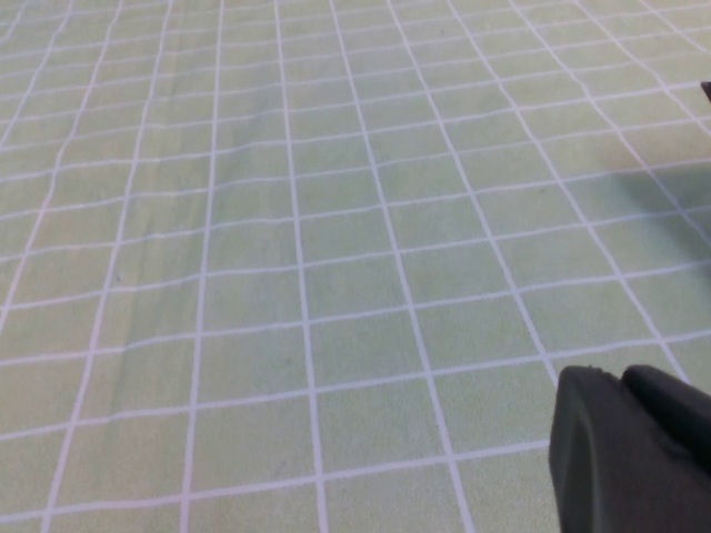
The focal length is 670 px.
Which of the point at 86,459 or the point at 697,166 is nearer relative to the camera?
the point at 86,459

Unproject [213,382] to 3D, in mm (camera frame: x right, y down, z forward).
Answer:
(-58, 45, 283)

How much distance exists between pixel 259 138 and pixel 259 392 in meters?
0.209

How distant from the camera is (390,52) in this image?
0.507 meters

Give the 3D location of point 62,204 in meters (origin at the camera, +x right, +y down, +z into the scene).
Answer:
(-0.169, -0.042, 0.397)

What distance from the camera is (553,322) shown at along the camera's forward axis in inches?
11.29

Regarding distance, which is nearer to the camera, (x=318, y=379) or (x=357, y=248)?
(x=318, y=379)

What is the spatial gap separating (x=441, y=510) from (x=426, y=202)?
0.178 m

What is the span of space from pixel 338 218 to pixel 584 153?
14.4 cm

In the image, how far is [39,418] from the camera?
278 mm

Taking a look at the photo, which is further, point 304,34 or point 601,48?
point 304,34

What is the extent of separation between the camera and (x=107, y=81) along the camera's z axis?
1.701ft

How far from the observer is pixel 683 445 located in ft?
0.273

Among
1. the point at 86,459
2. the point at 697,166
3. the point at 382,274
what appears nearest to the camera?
the point at 86,459

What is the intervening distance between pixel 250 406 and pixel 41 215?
0.202m

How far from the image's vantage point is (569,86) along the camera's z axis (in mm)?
438

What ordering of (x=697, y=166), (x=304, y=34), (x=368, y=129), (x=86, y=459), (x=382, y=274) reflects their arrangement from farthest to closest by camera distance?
1. (x=304, y=34)
2. (x=368, y=129)
3. (x=697, y=166)
4. (x=382, y=274)
5. (x=86, y=459)

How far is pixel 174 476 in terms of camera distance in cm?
25.0

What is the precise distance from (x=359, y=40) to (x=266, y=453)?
375mm

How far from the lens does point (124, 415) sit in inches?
10.81

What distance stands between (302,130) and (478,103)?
11.5 cm

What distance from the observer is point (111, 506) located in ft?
0.800

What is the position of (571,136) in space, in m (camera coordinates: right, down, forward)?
(0.129, -0.082, 0.394)
